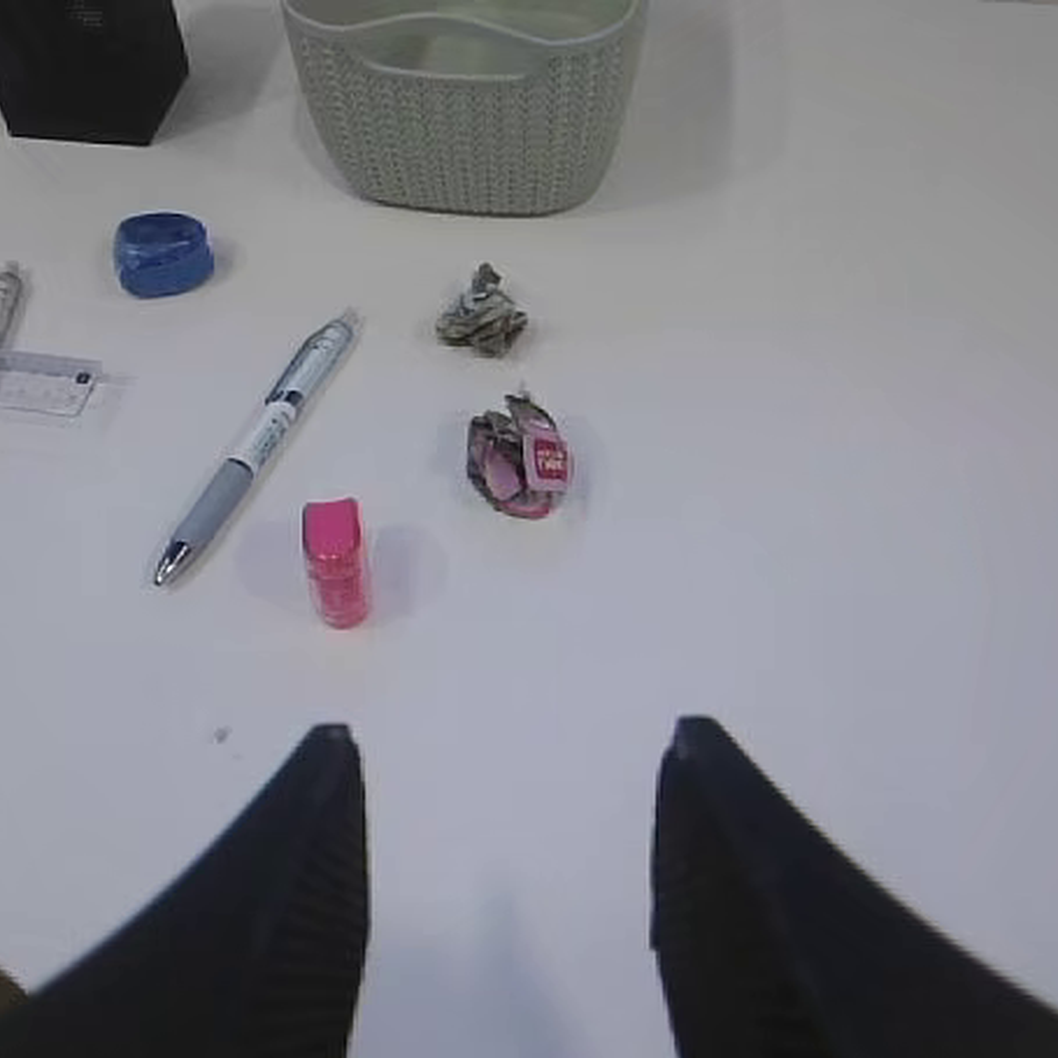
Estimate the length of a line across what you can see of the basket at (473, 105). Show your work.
True size: about 13.7 cm
Edges: (310, 108), (624, 108)
Size in the image = 624 - 310 = 314 px
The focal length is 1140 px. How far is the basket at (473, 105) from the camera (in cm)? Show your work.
Depth = focal length * true size / size in the image = 1140 * 13.7 / 314 = 49.7 cm
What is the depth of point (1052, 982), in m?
0.316
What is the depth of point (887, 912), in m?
0.082
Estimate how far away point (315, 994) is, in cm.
9.2
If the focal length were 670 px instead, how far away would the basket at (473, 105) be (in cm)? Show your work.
Depth = focal length * true size / size in the image = 670 * 13.7 / 314 = 29.2 cm
